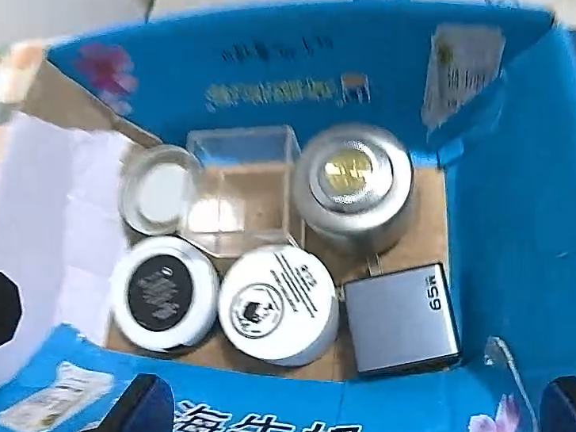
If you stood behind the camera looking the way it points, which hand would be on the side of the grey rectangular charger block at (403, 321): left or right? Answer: right
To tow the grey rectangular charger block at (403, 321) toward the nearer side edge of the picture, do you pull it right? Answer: yes
